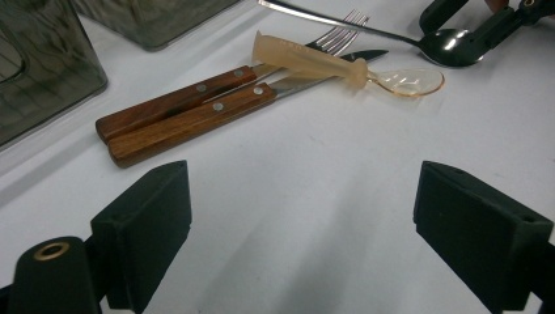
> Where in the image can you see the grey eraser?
I can't find the grey eraser in this picture.
> Say the depth of the wooden-handled knife at (196, 123).
From the lens, the wooden-handled knife at (196, 123) is about 15.7cm away.
> distance camera the wooden-handled fork at (177, 104)
The range from the camera to the wooden-handled fork at (177, 104) is 16.4cm.
> Where in the image do you see the amber plastic spoon, and how far from the camera (in cm)?
(314, 62), 18.8cm
> What's the range from the camera to the spot at pixel (77, 55)?
The camera sees the spot at pixel (77, 55) at a depth of 15.6cm.
